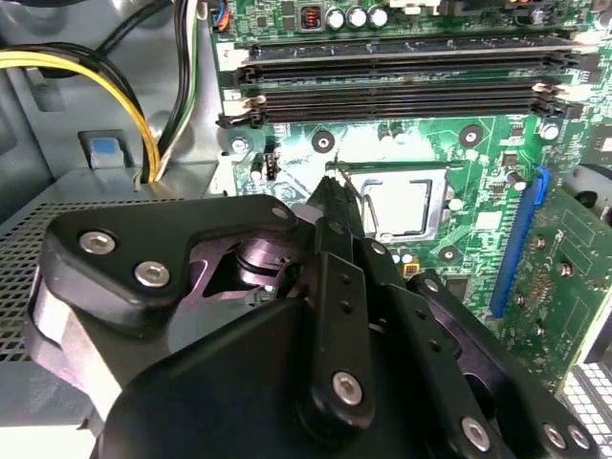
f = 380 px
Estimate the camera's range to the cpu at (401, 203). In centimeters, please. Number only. 20.9
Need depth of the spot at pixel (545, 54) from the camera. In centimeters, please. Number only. 16.4
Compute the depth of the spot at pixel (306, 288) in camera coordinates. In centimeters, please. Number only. 9.6
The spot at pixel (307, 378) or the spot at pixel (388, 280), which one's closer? spot at pixel (307, 378)
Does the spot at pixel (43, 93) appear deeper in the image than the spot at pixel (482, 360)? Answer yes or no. yes
